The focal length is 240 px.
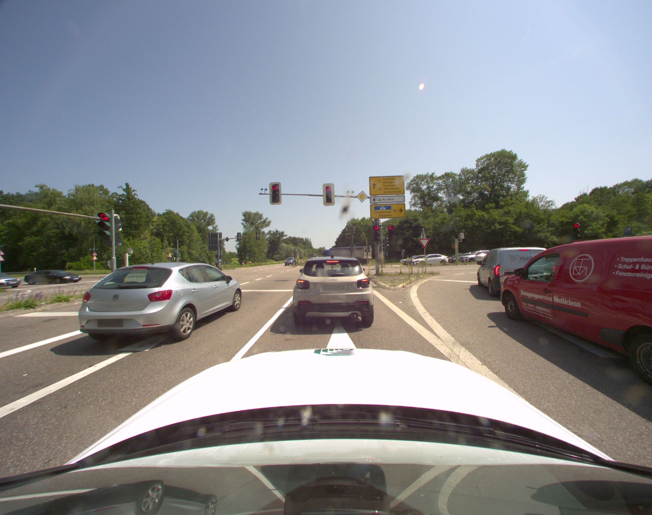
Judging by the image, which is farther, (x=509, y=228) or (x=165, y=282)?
(x=509, y=228)

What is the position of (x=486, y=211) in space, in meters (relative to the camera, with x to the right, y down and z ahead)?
(32.08, -9.01, 50.25)

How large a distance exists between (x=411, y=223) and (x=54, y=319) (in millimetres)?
55928

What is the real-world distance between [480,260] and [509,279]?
5.71 m

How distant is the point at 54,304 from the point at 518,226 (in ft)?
195

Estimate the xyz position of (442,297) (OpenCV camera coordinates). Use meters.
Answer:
(4.02, 1.47, 8.78)

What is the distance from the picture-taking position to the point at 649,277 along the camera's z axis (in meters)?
2.85

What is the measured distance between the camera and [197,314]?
503cm

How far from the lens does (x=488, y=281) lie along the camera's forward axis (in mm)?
9479

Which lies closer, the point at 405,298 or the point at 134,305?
the point at 134,305

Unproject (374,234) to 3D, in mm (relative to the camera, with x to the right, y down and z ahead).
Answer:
(11422, -5641, 63645)

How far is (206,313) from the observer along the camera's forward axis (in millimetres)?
5345

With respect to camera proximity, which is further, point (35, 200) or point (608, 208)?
point (35, 200)

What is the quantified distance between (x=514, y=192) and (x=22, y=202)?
448ft

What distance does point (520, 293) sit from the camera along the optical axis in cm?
539

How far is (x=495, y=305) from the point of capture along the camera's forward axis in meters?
7.37

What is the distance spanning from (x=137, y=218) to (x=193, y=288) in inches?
2885

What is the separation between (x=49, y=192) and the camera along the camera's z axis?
2455 inches

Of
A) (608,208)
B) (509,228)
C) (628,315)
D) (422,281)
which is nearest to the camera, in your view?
(628,315)

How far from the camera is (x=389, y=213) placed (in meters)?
16.7

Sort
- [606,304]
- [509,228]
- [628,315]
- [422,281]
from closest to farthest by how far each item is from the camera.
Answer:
[628,315]
[606,304]
[422,281]
[509,228]

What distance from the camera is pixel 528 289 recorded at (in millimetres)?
5037

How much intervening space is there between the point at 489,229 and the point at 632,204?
4053 centimetres
